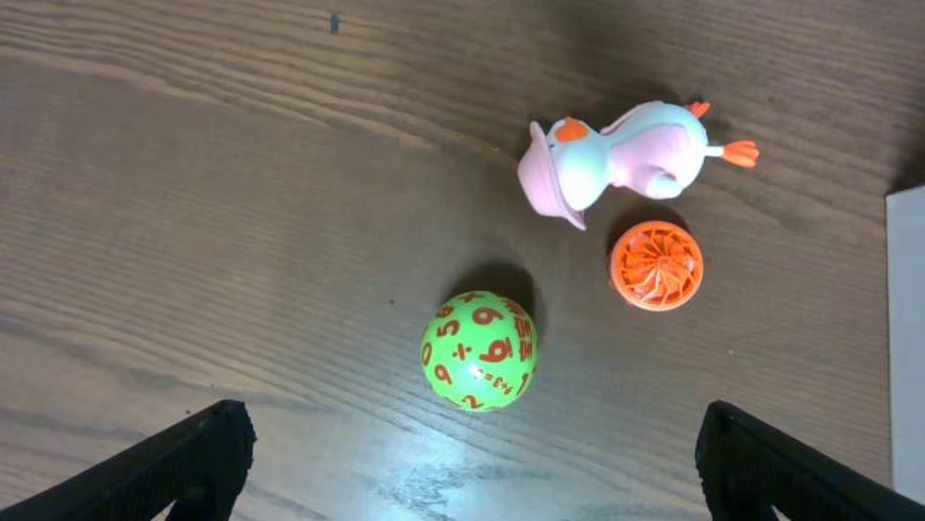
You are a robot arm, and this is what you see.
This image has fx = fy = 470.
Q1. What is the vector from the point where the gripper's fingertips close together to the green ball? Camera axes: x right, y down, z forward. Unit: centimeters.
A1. (0.8, 1.0, 14.0)

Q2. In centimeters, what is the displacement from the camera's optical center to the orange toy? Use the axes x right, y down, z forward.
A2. (11.0, -0.1, 27.0)

